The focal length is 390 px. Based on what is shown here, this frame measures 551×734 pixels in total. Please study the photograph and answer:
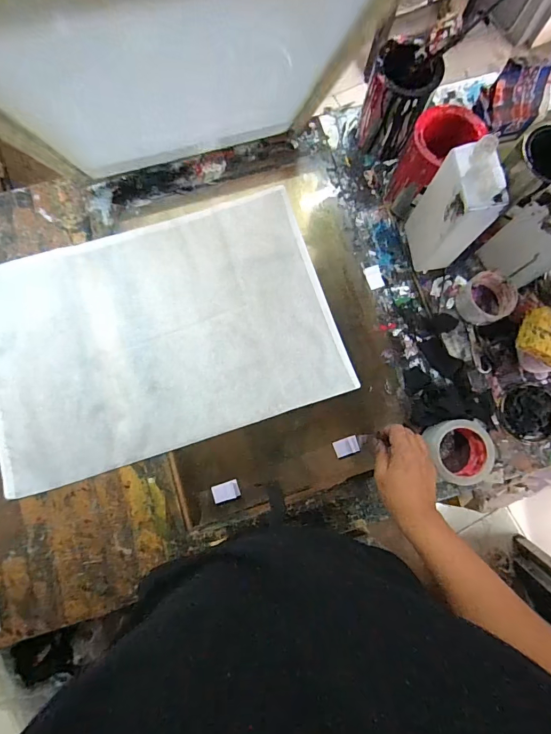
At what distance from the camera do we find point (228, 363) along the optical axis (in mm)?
681

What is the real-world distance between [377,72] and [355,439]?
1.948ft

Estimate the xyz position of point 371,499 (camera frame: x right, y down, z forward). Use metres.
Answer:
(0.158, 0.219, 0.637)

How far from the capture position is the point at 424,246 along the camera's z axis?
2.123 feet

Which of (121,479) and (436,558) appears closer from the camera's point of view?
(436,558)

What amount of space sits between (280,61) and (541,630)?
0.813 meters

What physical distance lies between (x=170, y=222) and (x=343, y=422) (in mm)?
483

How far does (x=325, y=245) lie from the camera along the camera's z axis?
28.31 inches

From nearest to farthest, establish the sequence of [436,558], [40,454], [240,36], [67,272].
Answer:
[436,558] < [240,36] < [40,454] < [67,272]

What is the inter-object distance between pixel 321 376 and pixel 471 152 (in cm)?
38.0

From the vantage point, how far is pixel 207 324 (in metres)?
0.696

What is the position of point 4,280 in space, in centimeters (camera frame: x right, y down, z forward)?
(-48.6, -15.5, 69.1)

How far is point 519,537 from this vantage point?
134.3cm

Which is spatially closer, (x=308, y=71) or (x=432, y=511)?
(x=432, y=511)

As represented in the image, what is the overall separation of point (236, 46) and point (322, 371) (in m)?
0.515

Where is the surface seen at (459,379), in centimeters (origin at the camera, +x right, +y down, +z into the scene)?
(31.8, 2.1, 67.1)

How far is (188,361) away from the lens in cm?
67.5

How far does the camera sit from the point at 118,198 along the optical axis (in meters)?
0.728

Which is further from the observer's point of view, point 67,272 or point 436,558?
point 67,272

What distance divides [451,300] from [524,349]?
5.54 inches

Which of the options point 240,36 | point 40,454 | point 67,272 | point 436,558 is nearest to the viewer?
point 436,558

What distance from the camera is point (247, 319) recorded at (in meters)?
0.704

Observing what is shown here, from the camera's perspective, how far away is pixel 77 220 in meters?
0.723
